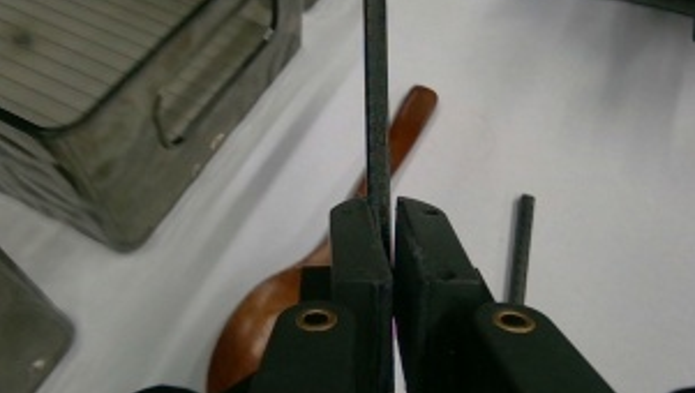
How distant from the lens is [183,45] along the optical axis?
0.17 m

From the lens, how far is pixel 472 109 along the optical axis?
26.7 cm

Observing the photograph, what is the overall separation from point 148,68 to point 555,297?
0.590 ft

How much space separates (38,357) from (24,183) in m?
0.06

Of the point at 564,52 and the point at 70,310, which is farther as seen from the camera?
the point at 564,52

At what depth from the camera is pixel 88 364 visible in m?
0.18

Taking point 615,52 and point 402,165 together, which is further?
point 615,52

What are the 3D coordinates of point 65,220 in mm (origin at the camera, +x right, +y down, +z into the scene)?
(-114, 10, 200)

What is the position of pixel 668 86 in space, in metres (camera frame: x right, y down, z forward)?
(0.184, -0.063, 0.290)

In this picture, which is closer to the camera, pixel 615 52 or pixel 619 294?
pixel 619 294

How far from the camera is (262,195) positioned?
0.23 metres

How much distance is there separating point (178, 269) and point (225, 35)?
95 mm

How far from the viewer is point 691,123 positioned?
0.28 metres

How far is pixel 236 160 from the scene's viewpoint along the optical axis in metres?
0.24

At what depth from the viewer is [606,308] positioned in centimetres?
21.1

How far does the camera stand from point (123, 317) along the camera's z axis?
191 millimetres

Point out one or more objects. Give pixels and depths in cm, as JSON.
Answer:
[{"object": "wooden spoon", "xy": [255, 324], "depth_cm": 17.4}, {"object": "chopstick", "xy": [377, 105], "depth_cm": 10.8}]

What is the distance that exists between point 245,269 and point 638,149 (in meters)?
0.21
